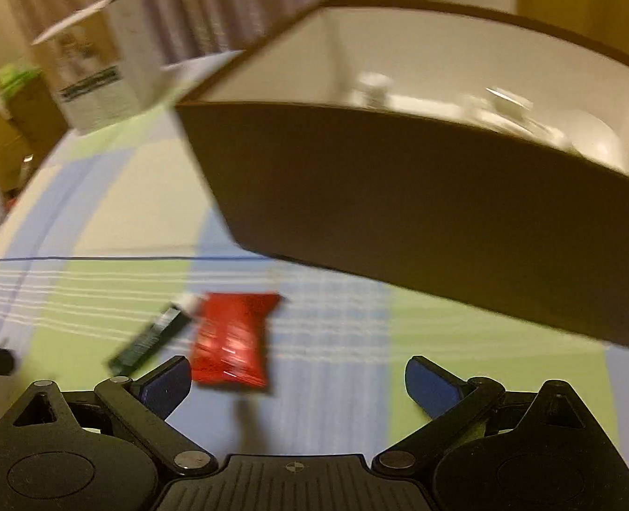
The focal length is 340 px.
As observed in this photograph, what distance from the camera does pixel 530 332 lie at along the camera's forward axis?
173mm

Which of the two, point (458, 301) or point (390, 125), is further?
point (458, 301)

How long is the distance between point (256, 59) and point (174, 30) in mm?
1321

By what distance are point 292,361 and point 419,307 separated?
7.8 cm

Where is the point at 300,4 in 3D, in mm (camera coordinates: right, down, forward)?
(-38, -1016, 1147)

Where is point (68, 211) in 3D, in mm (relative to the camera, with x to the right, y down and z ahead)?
(-263, -52, 307)

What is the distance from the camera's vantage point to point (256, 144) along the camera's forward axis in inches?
6.25

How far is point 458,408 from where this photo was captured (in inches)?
2.94

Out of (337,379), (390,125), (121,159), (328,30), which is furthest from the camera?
(121,159)

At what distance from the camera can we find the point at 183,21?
1.117m

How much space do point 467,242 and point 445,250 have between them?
14 millimetres

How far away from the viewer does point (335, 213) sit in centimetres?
17.8

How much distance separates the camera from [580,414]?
62 millimetres

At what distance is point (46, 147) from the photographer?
0.858 m

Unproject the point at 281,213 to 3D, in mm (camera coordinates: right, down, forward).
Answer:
(-19, -23, 196)

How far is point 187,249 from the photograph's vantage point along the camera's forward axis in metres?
0.247

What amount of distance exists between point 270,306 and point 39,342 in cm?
19.6

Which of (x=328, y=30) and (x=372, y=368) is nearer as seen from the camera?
(x=372, y=368)

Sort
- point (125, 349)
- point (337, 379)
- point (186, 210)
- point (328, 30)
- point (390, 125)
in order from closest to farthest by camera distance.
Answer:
point (390, 125), point (337, 379), point (125, 349), point (186, 210), point (328, 30)

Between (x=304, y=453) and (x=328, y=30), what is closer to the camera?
(x=304, y=453)

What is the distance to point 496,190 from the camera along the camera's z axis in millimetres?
125

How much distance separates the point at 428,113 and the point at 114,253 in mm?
318

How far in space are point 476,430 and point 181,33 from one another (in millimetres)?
1564
